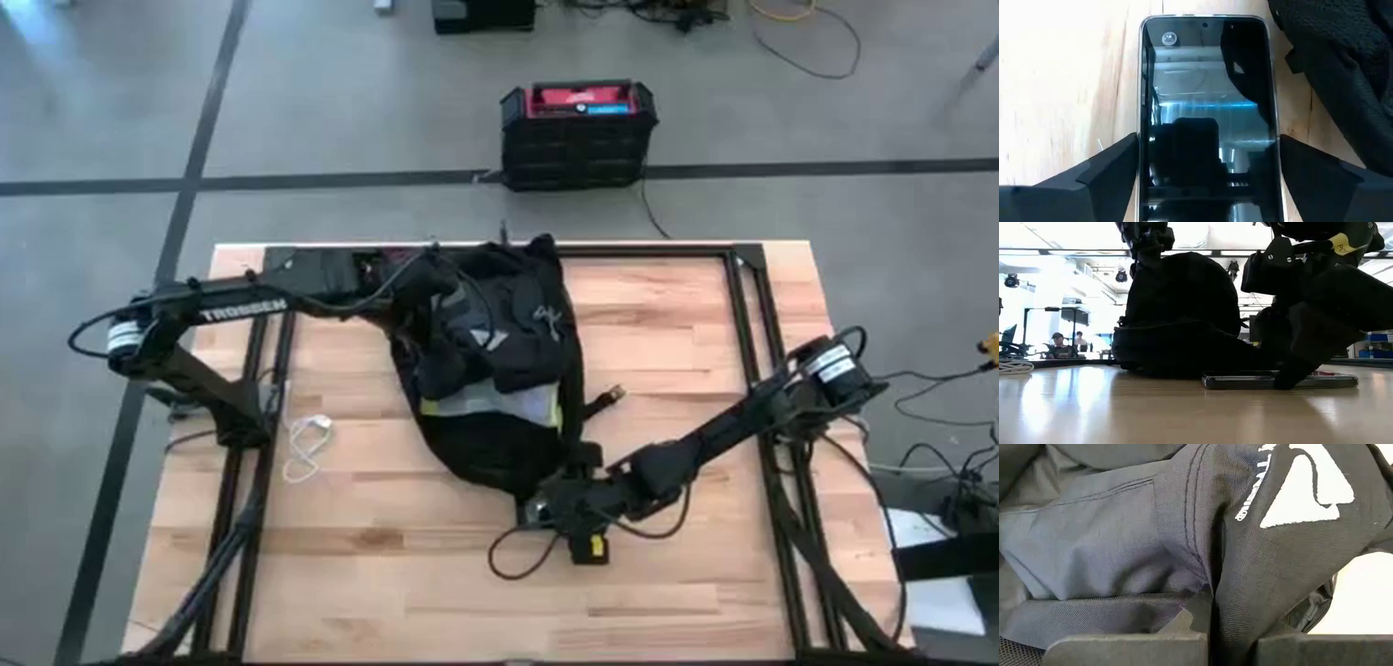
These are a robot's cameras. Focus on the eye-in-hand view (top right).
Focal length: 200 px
Prompt: How should I move — left/right, up/down — so the gripper aims at the black phone at (1208,111)? (in cm) Format: JSON Use signs: + is right and down.
Response: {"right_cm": -0.4, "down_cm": -1.8}

Prompt: How far does the arm still need to advance before the fingertips are even with the black phone at (1208,111)? (in cm) Format: JSON
Response: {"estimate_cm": 0.6}

